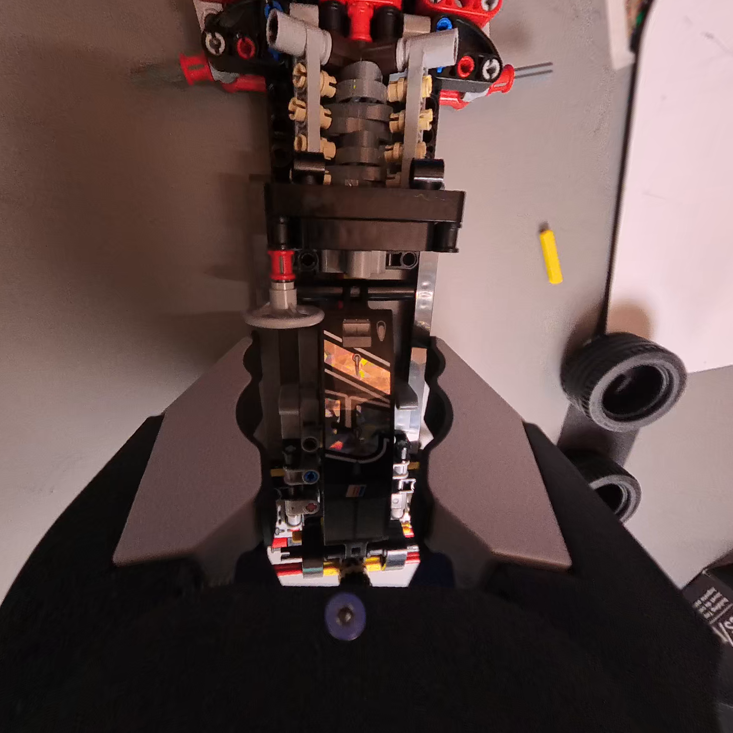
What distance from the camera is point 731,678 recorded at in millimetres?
226

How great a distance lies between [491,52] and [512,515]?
0.424 feet

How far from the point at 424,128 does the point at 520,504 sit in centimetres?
10.4

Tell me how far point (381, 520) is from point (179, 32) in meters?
0.18

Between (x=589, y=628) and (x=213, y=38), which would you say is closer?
(x=589, y=628)

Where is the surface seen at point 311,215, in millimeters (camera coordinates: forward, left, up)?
(93, 15, 40)

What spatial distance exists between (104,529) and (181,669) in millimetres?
32

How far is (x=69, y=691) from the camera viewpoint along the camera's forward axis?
4.1 centimetres

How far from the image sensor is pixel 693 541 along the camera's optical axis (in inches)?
9.70

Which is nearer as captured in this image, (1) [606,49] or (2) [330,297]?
(2) [330,297]

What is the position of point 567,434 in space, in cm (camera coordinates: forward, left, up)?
(19.8, -10.9, -3.8)

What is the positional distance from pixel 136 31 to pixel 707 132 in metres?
0.22

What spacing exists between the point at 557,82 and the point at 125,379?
0.21 m

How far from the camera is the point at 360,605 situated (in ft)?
0.17

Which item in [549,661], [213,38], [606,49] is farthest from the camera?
[606,49]

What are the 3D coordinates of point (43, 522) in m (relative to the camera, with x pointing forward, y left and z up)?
(0.164, 0.161, -0.078)

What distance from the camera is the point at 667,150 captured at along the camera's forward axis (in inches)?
5.92

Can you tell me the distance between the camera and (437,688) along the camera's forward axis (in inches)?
1.69

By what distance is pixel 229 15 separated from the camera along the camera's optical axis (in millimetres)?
95

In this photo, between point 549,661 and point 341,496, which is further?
point 341,496

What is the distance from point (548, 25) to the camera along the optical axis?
0.431ft

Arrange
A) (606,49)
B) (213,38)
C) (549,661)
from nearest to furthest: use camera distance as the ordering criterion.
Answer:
(549,661) < (213,38) < (606,49)

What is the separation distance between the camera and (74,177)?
0.12 meters
